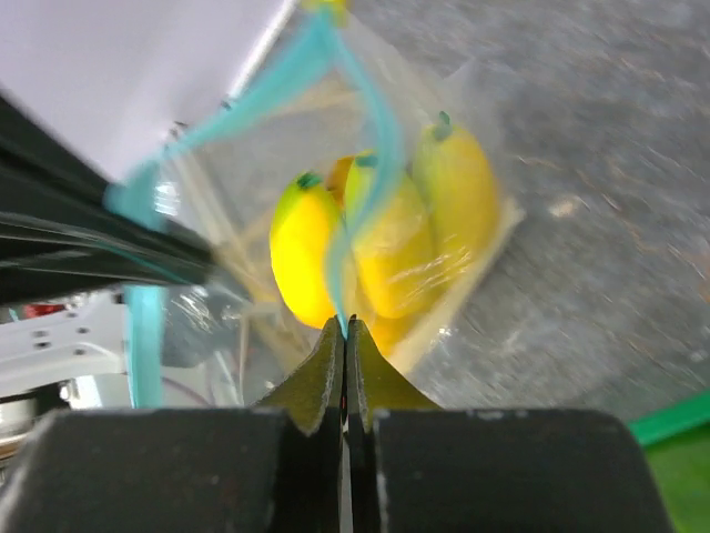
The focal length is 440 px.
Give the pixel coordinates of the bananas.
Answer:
(383,239)

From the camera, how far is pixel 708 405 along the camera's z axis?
0.707 feet

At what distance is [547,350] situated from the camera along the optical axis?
0.320 metres

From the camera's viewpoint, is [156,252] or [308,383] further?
[156,252]

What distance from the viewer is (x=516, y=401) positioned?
1.093ft

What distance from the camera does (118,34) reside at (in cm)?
49.4

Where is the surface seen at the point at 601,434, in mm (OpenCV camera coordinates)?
(19, 13, 33)

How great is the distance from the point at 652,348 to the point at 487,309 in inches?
4.42

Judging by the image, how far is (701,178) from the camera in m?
0.266

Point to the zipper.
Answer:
[384, 133]

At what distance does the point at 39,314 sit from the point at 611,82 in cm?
48.2

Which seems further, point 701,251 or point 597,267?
point 597,267

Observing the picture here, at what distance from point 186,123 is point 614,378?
0.615 meters

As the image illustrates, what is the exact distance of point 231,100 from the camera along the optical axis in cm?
59.5

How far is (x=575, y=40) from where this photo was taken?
1.016 ft

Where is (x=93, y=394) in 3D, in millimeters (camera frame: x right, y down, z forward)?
(-464, 228, 769)

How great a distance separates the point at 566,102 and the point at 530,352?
0.610 ft

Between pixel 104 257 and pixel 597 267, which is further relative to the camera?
pixel 597 267

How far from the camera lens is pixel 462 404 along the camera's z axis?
36.0cm
